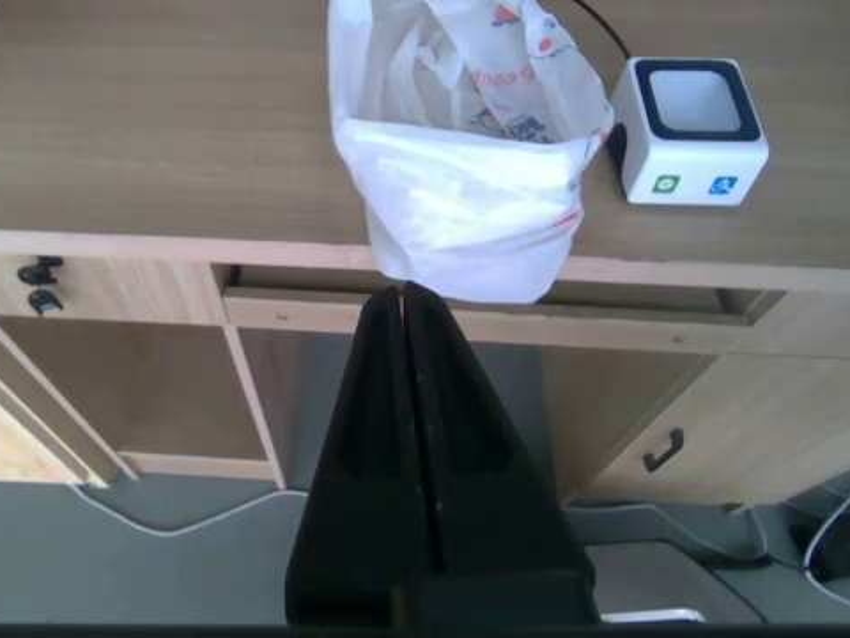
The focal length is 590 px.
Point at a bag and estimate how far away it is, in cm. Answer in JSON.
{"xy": [471, 108], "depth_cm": 55.3}
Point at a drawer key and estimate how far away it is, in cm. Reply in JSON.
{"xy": [34, 273], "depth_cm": 50.9}
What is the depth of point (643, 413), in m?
0.734
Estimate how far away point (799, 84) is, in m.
0.588
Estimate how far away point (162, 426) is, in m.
1.015
